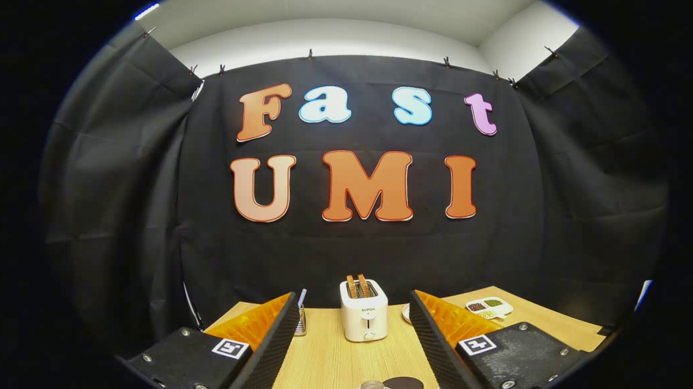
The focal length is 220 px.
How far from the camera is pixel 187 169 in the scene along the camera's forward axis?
2.417ft

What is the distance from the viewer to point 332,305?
0.706 metres

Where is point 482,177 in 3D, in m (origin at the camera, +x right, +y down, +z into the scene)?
(0.579, -0.090, 0.803)

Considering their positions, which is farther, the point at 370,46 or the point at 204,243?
the point at 370,46

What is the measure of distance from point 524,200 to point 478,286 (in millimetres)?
521

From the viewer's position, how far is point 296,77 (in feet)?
2.685

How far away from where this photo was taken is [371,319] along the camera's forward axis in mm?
418

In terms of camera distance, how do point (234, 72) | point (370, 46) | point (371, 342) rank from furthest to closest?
point (370, 46), point (234, 72), point (371, 342)

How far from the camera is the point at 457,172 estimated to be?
796 mm

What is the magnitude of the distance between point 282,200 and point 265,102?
0.488 meters

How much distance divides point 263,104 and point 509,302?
4.205 feet

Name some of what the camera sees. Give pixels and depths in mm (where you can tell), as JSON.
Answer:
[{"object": "wooden table", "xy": [328, 362], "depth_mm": 346}, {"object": "white divided dish", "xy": [489, 306], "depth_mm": 507}, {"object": "white toaster", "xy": [363, 311], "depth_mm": 429}, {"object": "straw", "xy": [302, 296]}, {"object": "dark round coaster", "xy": [403, 388]}]

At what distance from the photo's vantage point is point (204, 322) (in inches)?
24.77

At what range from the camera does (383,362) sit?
340mm

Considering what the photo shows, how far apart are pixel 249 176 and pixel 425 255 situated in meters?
0.737

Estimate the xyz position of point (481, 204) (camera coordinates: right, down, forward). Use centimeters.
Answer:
(56.5, 4.0, 78.8)

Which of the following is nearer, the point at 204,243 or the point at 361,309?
the point at 361,309

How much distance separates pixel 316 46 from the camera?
3.040 feet
